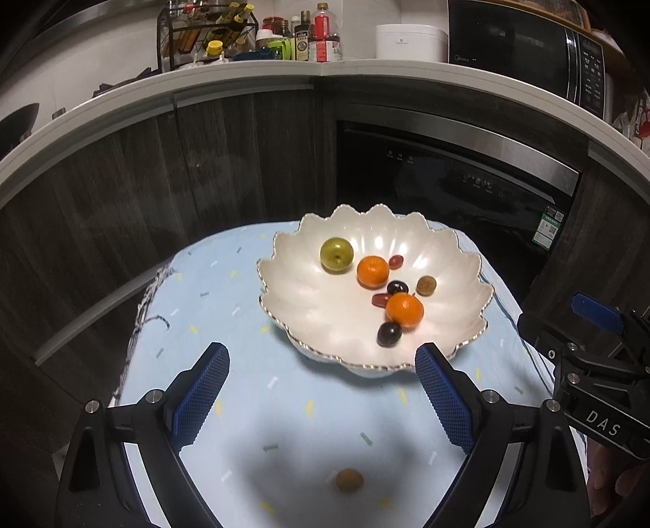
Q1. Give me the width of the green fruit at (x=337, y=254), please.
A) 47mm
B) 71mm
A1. A) 47mm

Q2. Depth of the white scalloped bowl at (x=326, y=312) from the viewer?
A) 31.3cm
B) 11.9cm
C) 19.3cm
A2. A) 31.3cm

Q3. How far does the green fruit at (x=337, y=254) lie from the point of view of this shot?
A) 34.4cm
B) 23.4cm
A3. A) 34.4cm

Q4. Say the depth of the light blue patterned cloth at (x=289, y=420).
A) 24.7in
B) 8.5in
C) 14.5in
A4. B) 8.5in

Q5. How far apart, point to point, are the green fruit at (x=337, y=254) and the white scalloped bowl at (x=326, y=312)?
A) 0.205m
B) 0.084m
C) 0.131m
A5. B) 0.084m

